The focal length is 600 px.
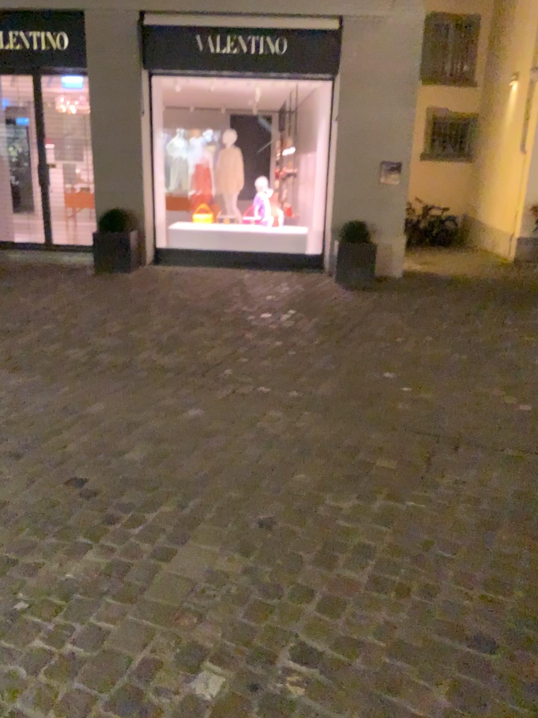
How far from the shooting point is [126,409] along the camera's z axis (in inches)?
138

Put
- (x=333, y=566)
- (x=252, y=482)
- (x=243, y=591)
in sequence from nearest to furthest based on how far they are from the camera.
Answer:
(x=243, y=591), (x=333, y=566), (x=252, y=482)

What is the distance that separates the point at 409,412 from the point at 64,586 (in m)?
2.26

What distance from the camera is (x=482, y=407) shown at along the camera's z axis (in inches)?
146

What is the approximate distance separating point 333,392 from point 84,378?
1663 millimetres

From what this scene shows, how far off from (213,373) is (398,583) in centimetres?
241

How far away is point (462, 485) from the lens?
2.76 meters

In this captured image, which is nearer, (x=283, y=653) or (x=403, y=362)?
(x=283, y=653)

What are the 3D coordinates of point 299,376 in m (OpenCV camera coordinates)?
(0.22, 0.17, 4.21)

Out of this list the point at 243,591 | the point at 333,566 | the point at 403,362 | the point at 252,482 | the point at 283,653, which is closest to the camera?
the point at 283,653

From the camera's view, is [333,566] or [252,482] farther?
[252,482]

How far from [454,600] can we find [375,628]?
313mm

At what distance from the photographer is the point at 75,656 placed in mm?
1732

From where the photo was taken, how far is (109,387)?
3865 mm

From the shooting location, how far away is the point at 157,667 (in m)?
1.70

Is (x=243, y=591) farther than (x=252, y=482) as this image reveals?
No

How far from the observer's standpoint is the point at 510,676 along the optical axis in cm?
170

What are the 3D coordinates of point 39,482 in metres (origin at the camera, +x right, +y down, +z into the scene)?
(-1.01, 0.58, 2.66)

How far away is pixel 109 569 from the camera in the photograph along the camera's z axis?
210cm

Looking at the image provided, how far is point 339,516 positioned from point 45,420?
1771mm

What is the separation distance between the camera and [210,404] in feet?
12.0

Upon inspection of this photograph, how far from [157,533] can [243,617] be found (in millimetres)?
562

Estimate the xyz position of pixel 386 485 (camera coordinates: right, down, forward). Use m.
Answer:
(0.54, 0.61, 2.74)
